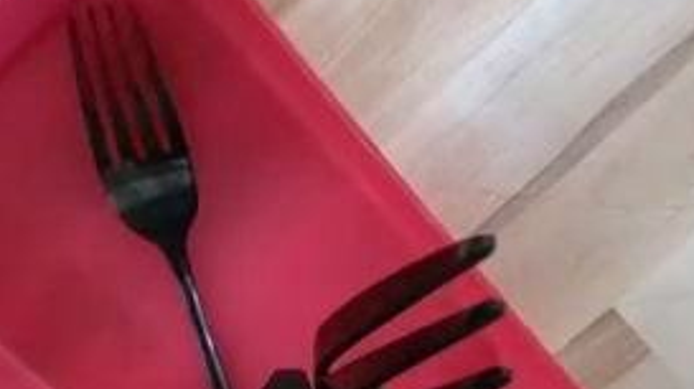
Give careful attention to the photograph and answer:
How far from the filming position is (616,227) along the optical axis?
25.0cm

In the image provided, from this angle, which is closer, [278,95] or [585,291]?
[278,95]

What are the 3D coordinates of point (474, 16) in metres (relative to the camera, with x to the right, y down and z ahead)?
(0.032, -0.046, 0.225)

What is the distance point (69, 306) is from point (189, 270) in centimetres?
3.6

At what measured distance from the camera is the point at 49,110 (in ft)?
0.686

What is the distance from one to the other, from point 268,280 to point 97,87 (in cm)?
7.2

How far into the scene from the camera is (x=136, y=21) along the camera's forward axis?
208mm

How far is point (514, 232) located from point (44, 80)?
137 mm

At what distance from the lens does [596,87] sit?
0.778ft

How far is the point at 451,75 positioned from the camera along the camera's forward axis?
0.228 meters

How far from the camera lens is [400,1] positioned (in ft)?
0.723

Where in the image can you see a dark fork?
(382, 367)

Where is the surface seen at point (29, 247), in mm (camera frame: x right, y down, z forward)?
(-88, 15, 218)

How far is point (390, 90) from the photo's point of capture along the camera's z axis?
0.742 ft

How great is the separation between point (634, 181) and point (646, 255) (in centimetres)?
2.4

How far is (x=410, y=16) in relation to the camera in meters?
0.222

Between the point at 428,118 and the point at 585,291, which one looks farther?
the point at 585,291
